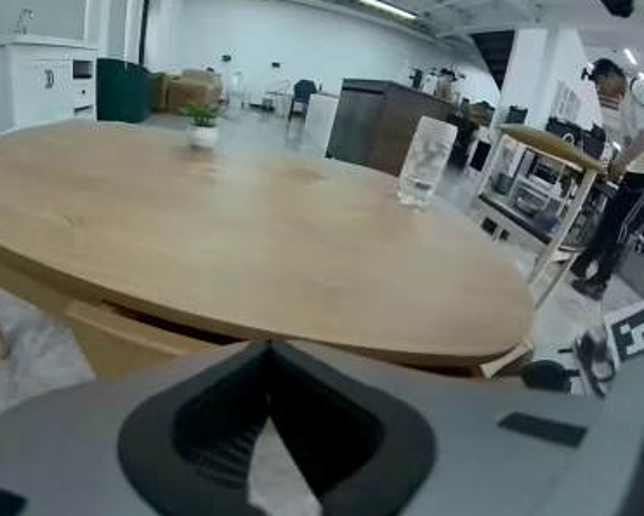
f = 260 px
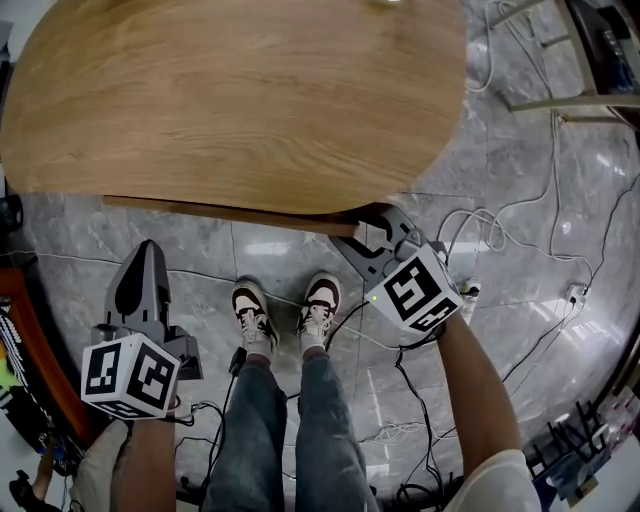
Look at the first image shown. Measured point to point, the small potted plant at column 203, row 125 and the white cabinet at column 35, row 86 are 1.62 m apart.
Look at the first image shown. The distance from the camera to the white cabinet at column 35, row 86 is 0.72 m.
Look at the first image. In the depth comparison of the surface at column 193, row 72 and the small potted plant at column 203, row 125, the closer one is the small potted plant at column 203, row 125.
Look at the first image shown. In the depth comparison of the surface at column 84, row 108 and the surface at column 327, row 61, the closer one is the surface at column 84, row 108.
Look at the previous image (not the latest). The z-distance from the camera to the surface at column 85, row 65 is 1.13 m.
